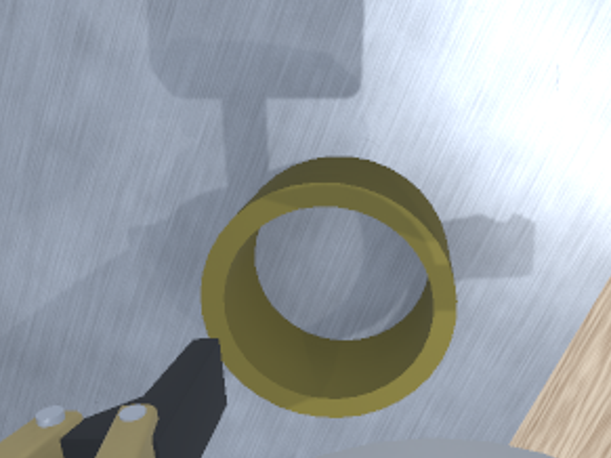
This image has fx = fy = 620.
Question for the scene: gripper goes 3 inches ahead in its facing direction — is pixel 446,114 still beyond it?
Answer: Yes.
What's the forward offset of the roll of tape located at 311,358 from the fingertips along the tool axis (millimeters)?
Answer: 103 millimeters.
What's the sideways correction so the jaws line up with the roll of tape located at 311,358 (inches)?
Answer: Left by 1.7 inches.
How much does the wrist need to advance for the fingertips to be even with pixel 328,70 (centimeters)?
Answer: 12.2 centimeters.
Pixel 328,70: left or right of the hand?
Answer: Left.
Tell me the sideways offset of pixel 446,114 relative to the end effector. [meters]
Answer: Right by 0.013 meters.
